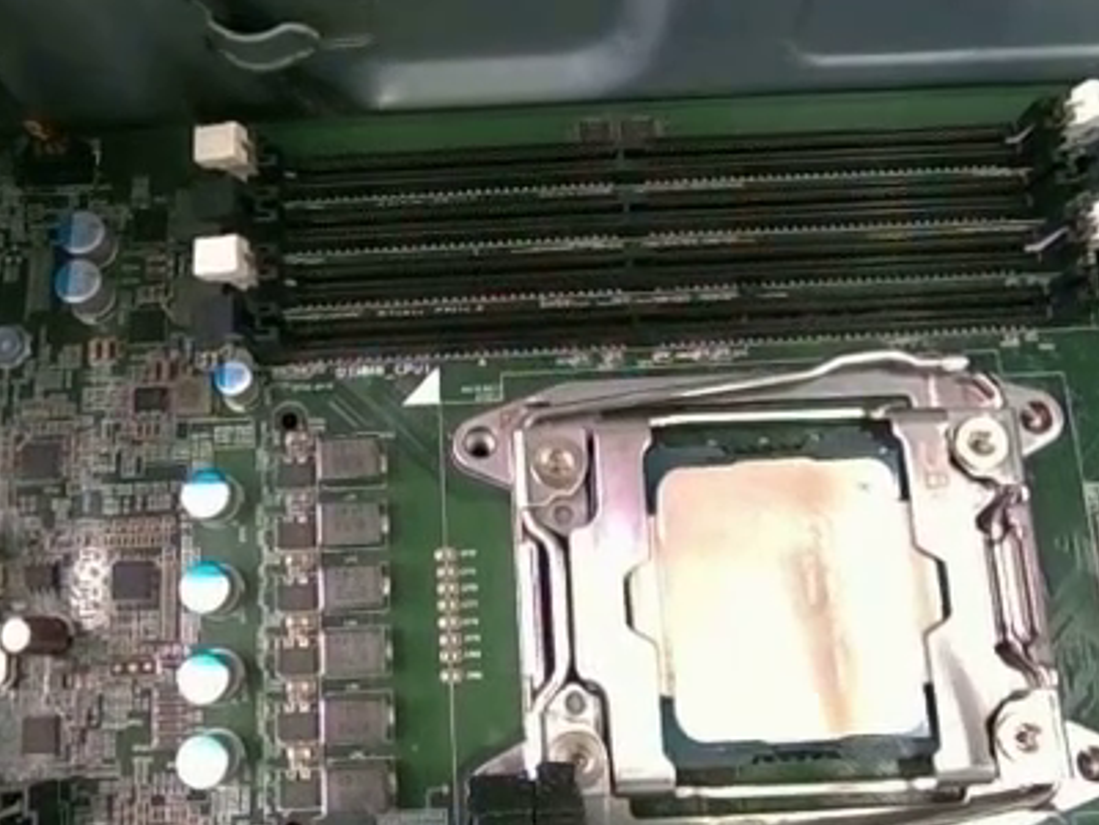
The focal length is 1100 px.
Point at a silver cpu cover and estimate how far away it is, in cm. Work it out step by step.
Pixel: (762, 598)
Edge pixels: (523, 642), (1040, 572)
Size in the image = √((1040 - 523)² + (642 - 572)²) = 522 px
Physical size ≈ 8.3 cm
Depth = focal length × physical size / size in the image = 1100 × 8.3 / 522 = 17.5 cm
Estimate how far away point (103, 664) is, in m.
0.18
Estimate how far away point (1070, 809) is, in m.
0.17
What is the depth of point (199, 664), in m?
0.17
